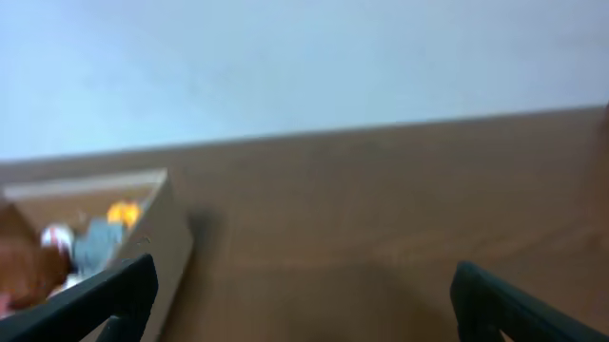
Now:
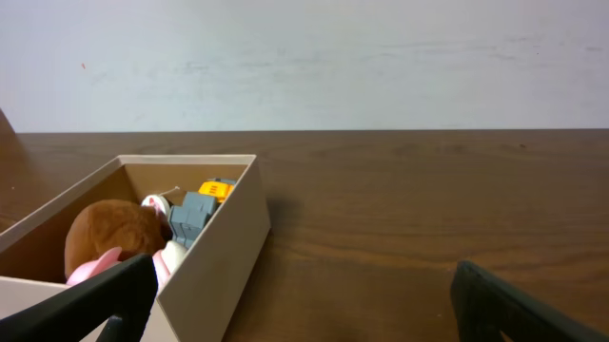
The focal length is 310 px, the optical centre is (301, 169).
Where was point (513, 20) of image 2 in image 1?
[404, 28]
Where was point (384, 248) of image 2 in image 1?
[308, 249]
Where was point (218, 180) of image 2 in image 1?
[127, 203]
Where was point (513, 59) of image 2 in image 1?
[408, 62]
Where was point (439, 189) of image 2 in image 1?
[356, 186]
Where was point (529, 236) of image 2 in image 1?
[432, 219]
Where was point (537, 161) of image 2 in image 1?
[436, 151]
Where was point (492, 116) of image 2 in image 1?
[398, 113]
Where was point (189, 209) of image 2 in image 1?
[95, 239]
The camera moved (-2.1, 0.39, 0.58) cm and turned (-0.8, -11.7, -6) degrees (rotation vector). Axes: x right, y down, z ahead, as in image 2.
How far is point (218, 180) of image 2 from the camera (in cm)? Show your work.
Match in image 1: (127, 203)
Lens distortion: small
With the camera's turn undone = (127, 203) rotated by (0.8, 11.7, 6) degrees = (201, 182)
Disparity in x = 201 - 218 = -17 px
Pixels from centre = 201 - 301 = -100 px
Depth = (focal length × move right - pixels from centre × move ahead) / disparity = (310 × (-2.1) - (-100) × 0.58) / (-17) = (-651 - (-58)) / (-17) = -593 / (-17) = 34.9 cm
